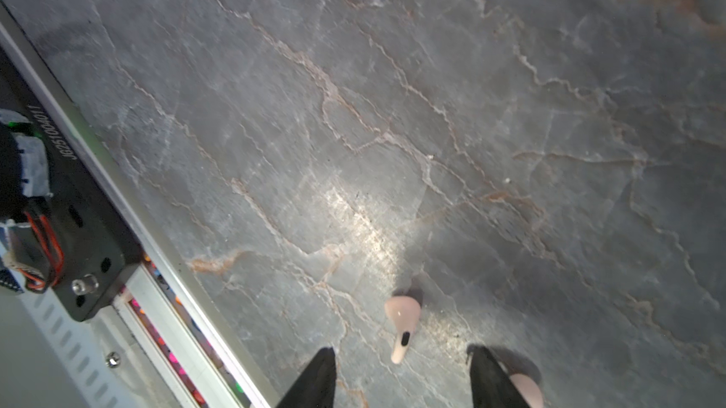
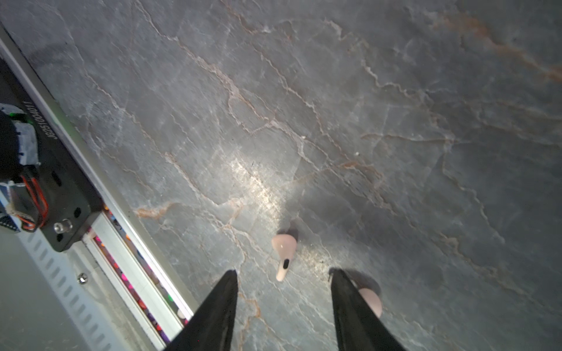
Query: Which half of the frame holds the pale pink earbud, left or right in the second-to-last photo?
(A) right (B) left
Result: A
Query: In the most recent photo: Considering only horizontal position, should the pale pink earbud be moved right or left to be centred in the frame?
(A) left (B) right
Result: A
